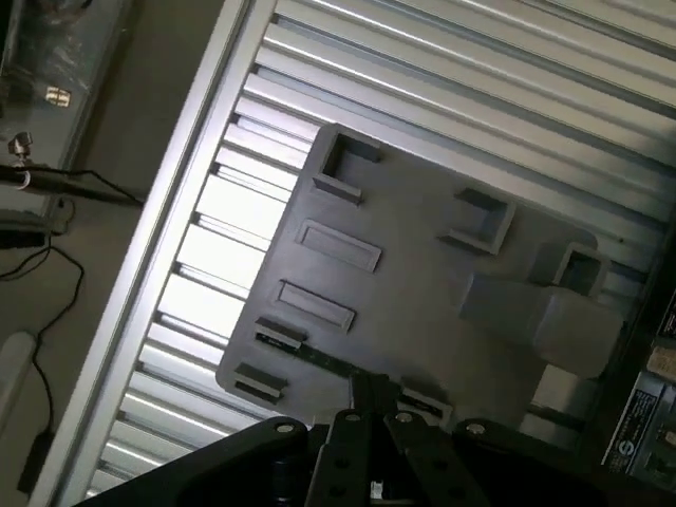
Input: Less than 50 cm from the camera: is that where the spot at (241,137) is?
Output: yep
Input: How far from the camera would you say the gray tray located at (421,255) is? [centimeters]
Output: Estimated at 29.7 cm.
Input: Check which of the spot at (577,344) and the spot at (25,267) is farther from the camera.
Output: The spot at (25,267) lies farther out.
Input: How far away from the viewer does the spot at (453,341) sit? [centimeters]
Output: I'd say 29.7 cm.
